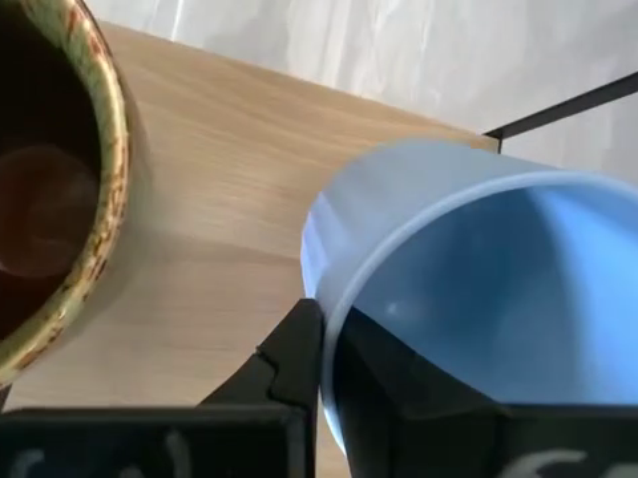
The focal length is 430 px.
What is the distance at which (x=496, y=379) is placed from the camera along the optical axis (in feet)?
0.487

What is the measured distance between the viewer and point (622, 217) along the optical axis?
0.374ft

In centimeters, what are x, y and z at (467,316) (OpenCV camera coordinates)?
(5.4, 2.9, 16.3)

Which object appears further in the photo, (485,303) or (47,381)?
(47,381)

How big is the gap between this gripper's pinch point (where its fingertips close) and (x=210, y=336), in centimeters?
14.2

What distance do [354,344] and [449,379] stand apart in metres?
0.018

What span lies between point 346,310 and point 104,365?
0.181 metres

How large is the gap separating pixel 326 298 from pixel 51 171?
17.5 centimetres

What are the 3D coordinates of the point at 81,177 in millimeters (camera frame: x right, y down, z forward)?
(-119, -31, 205)

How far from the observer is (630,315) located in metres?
0.128

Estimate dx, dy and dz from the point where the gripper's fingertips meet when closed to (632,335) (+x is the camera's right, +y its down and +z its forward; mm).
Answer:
(87, 7, 18)

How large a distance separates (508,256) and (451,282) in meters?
0.022

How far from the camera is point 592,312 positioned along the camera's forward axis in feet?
0.448

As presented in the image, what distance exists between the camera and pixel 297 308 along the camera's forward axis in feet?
0.324

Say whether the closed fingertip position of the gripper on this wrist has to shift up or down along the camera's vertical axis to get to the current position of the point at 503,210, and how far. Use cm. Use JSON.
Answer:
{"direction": "up", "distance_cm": 2.9}

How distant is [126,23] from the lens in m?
0.270

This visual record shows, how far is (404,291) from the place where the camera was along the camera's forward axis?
0.166 m

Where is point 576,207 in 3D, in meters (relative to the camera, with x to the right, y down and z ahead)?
(0.071, -0.009, 0.125)

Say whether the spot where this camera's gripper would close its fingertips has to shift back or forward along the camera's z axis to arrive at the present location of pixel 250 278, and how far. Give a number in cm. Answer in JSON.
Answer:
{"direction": "forward", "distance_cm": 13.2}

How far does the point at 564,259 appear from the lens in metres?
0.140

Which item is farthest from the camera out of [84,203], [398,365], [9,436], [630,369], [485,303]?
[84,203]

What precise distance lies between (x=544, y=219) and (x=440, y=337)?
0.181 ft

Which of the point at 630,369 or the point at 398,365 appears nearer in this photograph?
the point at 398,365

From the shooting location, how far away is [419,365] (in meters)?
0.071

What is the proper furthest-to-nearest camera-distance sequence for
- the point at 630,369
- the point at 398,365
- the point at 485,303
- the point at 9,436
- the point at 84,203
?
the point at 84,203
the point at 485,303
the point at 630,369
the point at 398,365
the point at 9,436

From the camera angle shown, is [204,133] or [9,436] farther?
[204,133]

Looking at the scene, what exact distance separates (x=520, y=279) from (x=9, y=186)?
0.735 feet
